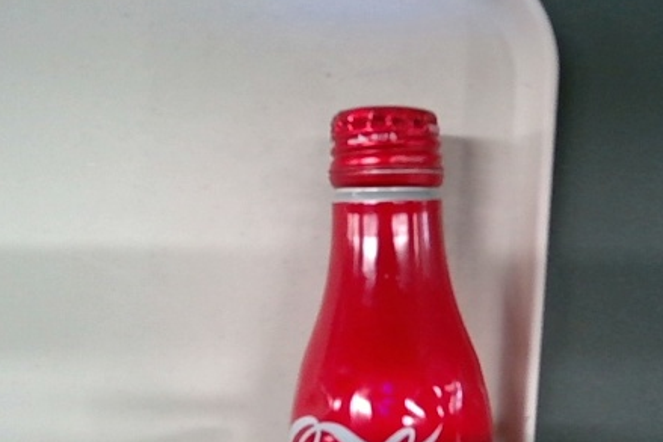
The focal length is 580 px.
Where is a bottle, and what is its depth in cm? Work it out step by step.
Position in the image: (393, 415)
Edge pixels: (301, 371), (479, 371)
Size in pixels = 479 - 301 = 178 px
Real size ≈ 4.5 cm
Distance from the camera = focal length · real size / size in pixels = 580 · 4.5 / 178 = 14.7 cm
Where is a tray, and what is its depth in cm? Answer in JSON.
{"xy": [138, 83], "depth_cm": 17.5}
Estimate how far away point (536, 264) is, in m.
0.179
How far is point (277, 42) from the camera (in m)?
0.175
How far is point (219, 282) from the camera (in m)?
0.181
